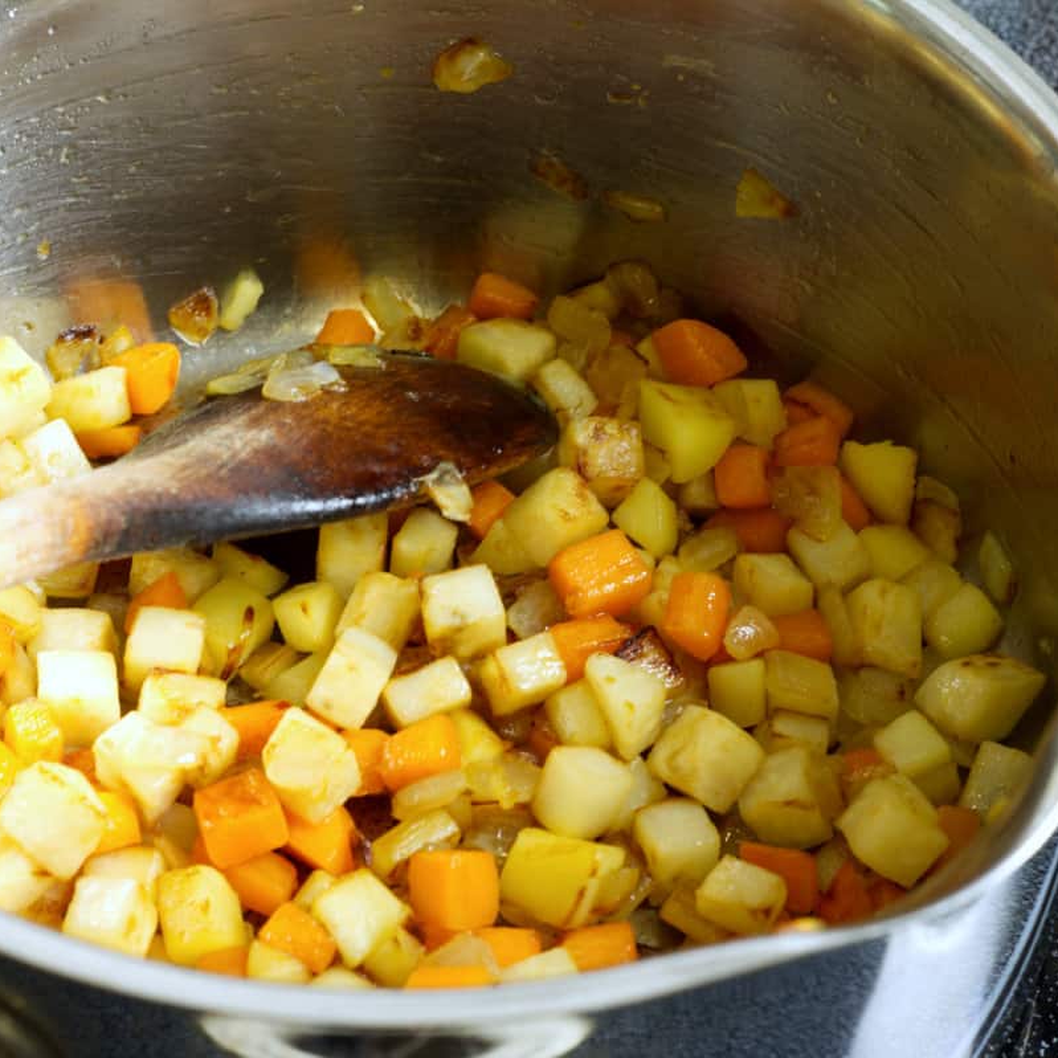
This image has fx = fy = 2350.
### Give me the depth of the diced carrot at (600, 575). Use centimeters. Tell me briefly.
34.4 centimetres from the camera.

### Give me the depth of the pale yellow vegetable cube at (705, 756). Use centimeters. Tell me briefly.
32.8 centimetres from the camera.

### Give me the depth of the diced parsnip at (979, 697). Use centimeters. Tell me briefly.
32.2 centimetres from the camera.

